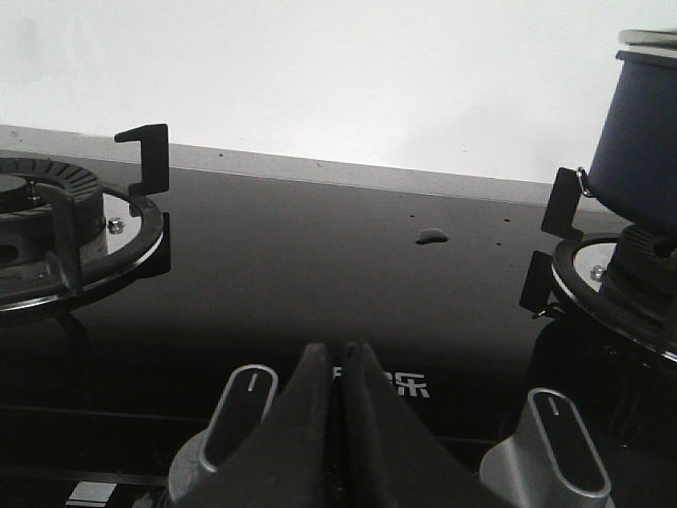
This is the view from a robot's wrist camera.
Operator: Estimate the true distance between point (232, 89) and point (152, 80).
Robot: 8.0 centimeters
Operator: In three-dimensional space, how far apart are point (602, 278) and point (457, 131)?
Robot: 25.9 centimeters
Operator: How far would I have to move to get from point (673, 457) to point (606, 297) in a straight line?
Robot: 12.1 centimeters
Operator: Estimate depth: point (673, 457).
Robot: 21.8 centimeters
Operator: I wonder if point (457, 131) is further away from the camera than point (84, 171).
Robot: Yes
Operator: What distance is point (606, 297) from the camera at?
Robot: 32.4 centimeters
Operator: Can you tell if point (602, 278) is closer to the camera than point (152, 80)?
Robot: Yes
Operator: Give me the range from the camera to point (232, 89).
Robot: 53.8 centimeters
